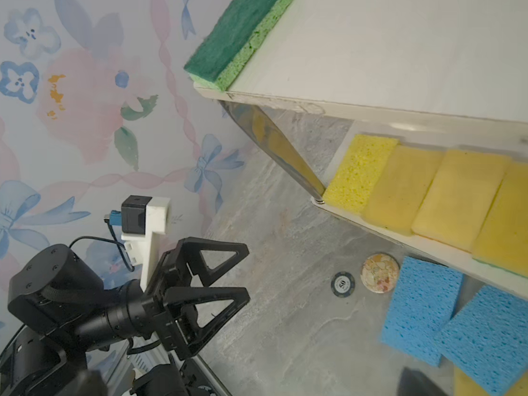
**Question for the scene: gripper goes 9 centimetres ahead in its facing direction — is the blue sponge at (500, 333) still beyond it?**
Yes

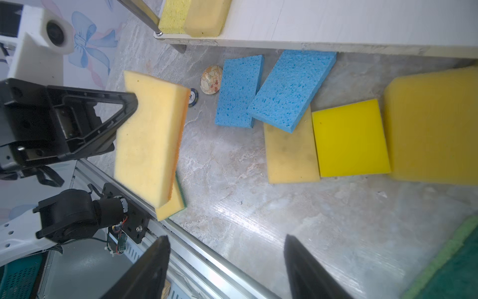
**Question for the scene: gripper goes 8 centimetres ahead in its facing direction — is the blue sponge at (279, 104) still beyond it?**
Yes

